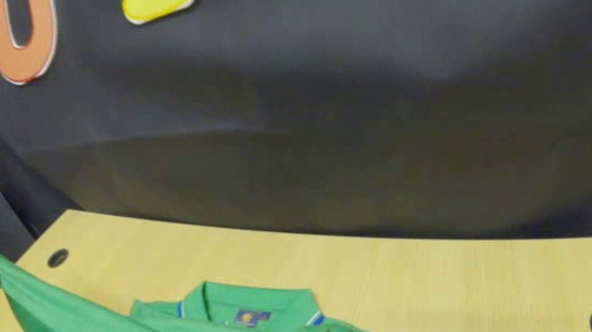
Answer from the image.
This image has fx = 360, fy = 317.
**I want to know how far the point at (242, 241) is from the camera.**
468 mm

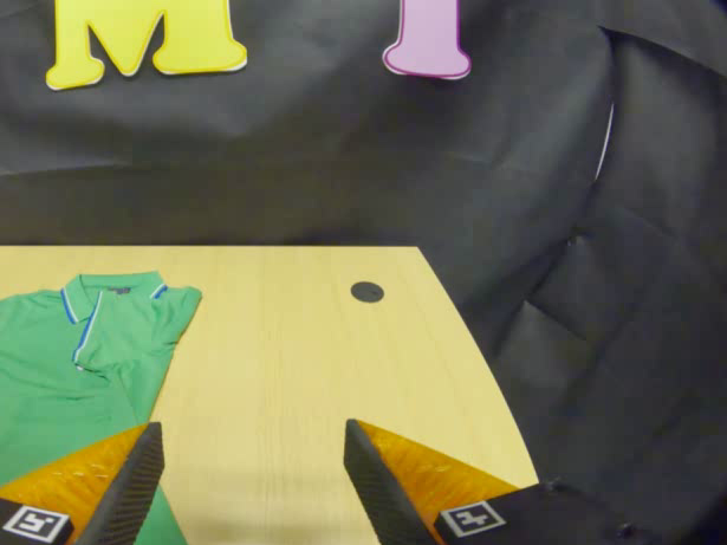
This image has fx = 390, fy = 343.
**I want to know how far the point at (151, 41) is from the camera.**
408 mm

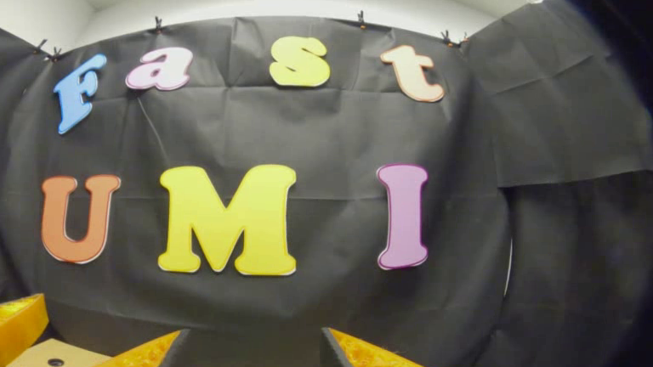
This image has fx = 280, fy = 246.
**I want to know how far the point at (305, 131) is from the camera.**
749 mm

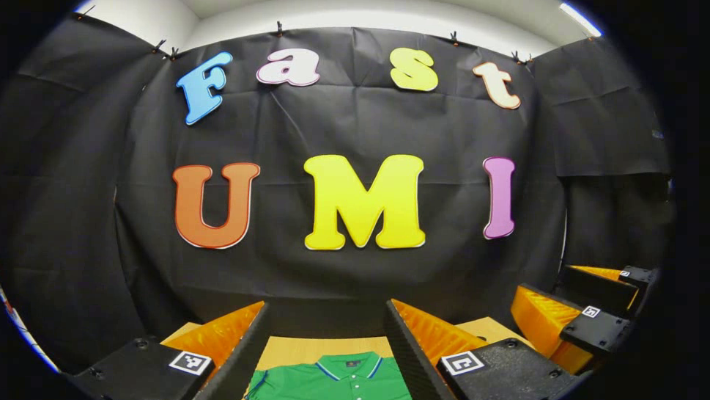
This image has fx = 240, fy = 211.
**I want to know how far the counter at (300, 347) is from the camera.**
320 mm

